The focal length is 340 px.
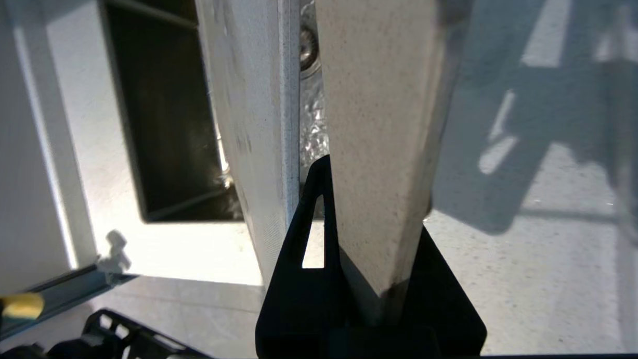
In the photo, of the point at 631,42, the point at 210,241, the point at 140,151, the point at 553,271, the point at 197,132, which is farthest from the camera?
the point at 197,132

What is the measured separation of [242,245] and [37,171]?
0.446m

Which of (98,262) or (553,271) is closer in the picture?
(553,271)

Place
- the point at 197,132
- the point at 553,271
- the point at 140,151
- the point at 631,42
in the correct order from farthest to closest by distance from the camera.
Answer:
1. the point at 197,132
2. the point at 140,151
3. the point at 553,271
4. the point at 631,42

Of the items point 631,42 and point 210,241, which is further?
point 210,241

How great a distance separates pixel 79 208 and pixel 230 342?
137.0cm

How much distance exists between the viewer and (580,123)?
0.307m

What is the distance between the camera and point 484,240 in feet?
1.172

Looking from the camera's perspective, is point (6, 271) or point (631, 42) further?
point (6, 271)

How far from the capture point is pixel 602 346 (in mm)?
326

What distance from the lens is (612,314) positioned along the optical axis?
320 mm

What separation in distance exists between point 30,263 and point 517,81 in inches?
32.17

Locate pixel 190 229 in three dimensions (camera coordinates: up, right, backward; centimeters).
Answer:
(-8.1, -21.0, -54.3)

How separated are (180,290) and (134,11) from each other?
165.8 cm

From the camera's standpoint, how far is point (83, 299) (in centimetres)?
69.1

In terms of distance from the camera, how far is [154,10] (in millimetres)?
628

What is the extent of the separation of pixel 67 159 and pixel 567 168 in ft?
2.617

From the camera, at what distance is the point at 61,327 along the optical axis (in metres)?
0.667

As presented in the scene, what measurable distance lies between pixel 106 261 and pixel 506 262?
2.323ft

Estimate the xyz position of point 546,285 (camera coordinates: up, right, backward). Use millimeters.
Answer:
(-107, 229, -339)

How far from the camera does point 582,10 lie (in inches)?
11.44

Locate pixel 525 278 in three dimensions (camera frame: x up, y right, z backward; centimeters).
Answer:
(-10.2, 21.3, -34.7)

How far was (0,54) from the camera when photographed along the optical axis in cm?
58.1
